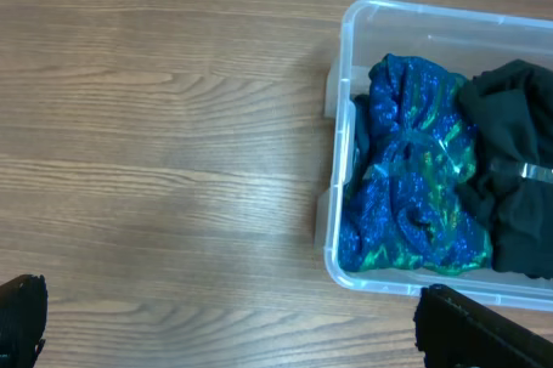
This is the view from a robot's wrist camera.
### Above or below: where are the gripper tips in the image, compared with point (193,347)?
above

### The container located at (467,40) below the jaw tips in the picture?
no

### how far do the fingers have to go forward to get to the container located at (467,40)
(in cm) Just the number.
36.5

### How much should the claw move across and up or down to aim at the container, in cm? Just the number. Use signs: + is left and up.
[-24.9, +0.1]

